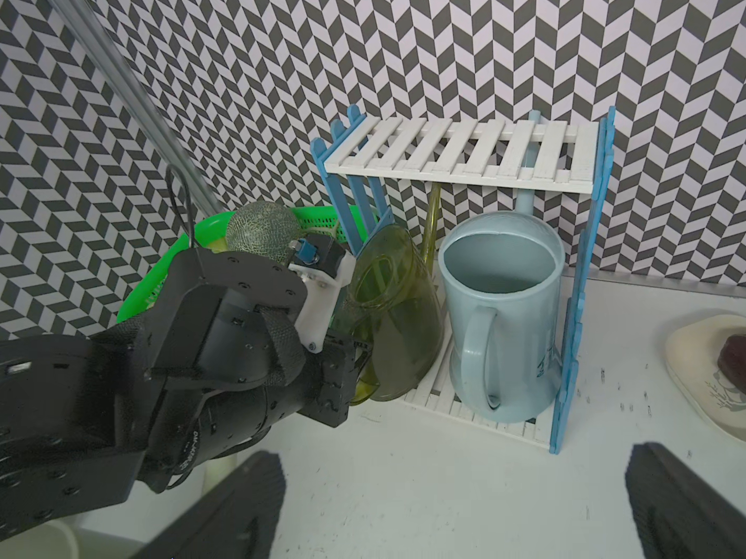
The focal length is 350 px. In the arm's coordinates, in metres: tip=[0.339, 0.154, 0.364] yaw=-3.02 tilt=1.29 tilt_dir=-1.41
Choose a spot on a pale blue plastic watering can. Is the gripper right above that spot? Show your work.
Pale blue plastic watering can: at (500, 321)
Going straight down, the gripper lands: below the picture
Gap right in the picture: about 0.045 m
Gap up in the picture: about 0.150 m
Picture right, in the arm's axes = (cos(yaw), sin(yaw)) = (cos(-3.02), sin(-3.02)) = (-0.993, -0.121)
Picture up, in the arm's axes = (-sin(yaw), cos(yaw)) = (0.121, -0.993)
Move = gap right * picture right + gap up * picture up = 0.045 * (-0.993, -0.121) + 0.150 * (0.121, -0.993) = (-0.027, -0.154) m
Goal = tip + move = (0.339, 0.154) + (-0.027, -0.154) = (0.312, 0.000) m
Distance to move = sqrt((-0.027)^2 + (-0.154)^2) = 0.156 m
Lined up (within 0.02 m)? 0.156 >= 0.02, so no
